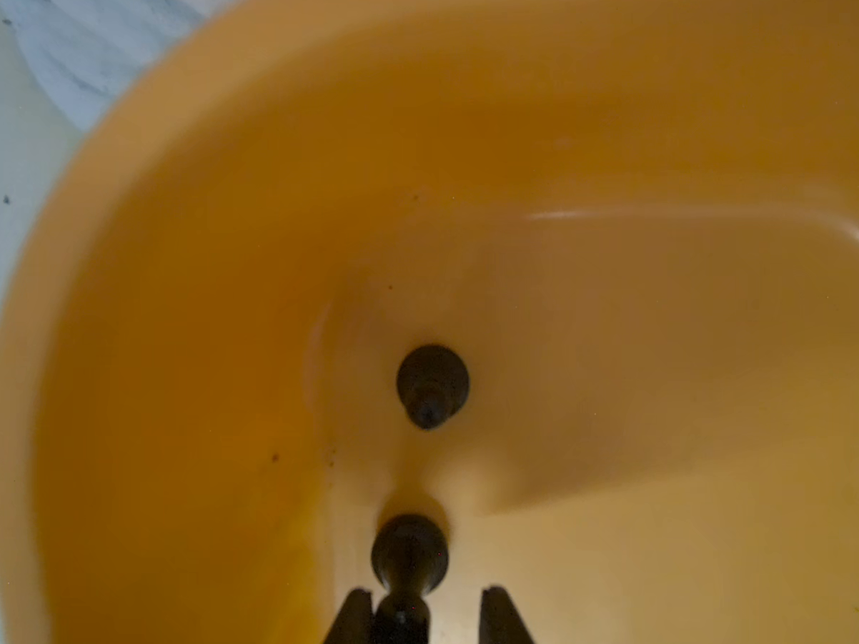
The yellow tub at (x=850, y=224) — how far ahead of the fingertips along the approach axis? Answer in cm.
3.3

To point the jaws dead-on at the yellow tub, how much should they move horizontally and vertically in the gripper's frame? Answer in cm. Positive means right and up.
8.6, 6.4

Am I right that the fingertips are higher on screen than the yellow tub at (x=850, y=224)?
no

